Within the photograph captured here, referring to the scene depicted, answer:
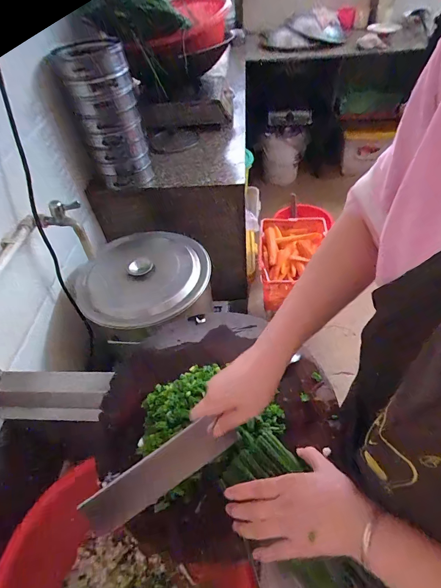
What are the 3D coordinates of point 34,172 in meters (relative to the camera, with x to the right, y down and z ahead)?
(-0.498, -0.326, 0.877)

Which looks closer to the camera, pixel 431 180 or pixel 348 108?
pixel 431 180

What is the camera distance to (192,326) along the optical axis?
58.1 cm

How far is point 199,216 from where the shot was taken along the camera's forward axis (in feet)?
3.52

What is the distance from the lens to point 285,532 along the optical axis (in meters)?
0.35

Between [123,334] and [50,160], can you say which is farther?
[50,160]

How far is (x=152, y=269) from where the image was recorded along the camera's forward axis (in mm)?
845

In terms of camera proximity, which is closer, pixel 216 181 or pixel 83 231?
pixel 83 231

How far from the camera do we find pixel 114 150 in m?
0.90

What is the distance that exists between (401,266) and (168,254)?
0.67m

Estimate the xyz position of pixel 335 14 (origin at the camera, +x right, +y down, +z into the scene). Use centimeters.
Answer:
(64.0, -155.9, 181.7)

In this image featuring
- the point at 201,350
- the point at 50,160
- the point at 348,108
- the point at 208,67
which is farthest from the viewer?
the point at 348,108

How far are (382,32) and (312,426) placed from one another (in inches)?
87.85

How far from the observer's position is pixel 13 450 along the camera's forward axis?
58.6 cm

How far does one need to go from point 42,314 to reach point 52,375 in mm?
272

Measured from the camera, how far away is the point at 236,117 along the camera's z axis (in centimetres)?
131.6

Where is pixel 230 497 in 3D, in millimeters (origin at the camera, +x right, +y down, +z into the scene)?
(11, 240, 386)

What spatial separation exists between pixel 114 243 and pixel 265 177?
1692mm

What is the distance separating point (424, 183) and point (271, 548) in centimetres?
38.2

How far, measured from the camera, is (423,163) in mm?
243

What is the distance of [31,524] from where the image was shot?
0.55 m

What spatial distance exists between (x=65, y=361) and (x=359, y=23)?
2.41 meters

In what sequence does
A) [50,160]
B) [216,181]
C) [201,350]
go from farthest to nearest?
1. [216,181]
2. [50,160]
3. [201,350]
